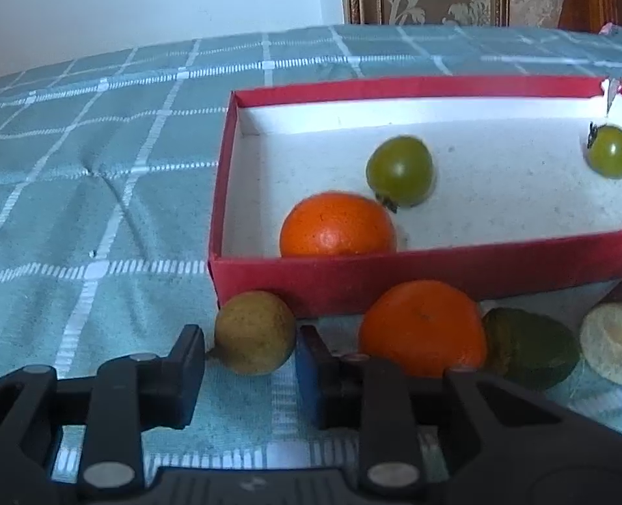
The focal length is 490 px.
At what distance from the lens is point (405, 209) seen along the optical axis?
253 millimetres

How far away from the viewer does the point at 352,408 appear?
10.1 centimetres

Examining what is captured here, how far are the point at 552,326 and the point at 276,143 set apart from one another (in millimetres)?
221

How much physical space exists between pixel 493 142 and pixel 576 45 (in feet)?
1.346

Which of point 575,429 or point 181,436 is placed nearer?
point 575,429

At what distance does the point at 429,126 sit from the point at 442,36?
312 mm

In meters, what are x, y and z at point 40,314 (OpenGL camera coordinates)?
(-0.124, -0.031, -0.199)

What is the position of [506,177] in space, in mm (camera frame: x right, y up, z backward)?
(120, 43, -276)

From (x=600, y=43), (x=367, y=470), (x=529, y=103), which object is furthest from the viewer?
(x=600, y=43)

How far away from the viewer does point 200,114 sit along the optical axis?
38.1 centimetres

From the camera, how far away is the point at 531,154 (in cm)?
29.9

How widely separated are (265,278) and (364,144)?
16.5 centimetres

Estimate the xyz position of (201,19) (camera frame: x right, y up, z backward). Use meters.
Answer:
(-0.193, 0.426, -0.797)

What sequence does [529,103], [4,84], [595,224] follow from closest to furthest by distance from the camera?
[595,224] → [529,103] → [4,84]

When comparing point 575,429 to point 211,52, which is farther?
point 211,52

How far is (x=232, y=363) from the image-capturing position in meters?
0.158

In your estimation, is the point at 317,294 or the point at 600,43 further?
the point at 600,43

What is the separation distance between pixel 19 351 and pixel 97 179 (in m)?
0.151

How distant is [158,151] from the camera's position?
329 millimetres

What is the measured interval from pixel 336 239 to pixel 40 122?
36.7 cm

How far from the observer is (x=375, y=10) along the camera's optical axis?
2.662 feet

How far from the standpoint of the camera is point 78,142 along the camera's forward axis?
0.352 m

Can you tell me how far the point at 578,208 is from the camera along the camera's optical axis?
0.250 metres
